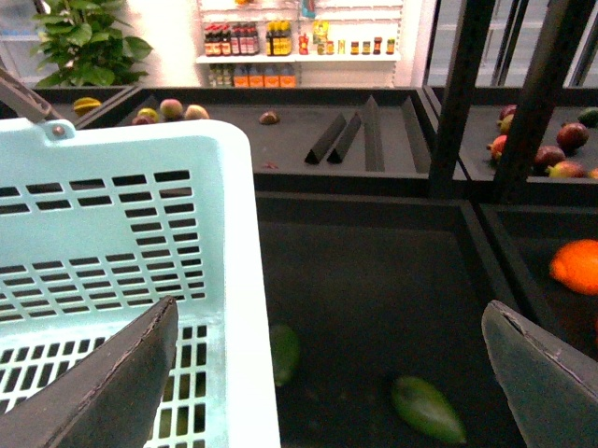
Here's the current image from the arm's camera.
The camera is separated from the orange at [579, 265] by 64.7cm.
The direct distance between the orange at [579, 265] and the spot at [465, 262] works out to 18.6cm.
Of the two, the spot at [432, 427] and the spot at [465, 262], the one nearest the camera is the spot at [432, 427].
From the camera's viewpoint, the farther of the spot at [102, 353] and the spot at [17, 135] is the spot at [17, 135].
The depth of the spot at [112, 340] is 8.0cm.
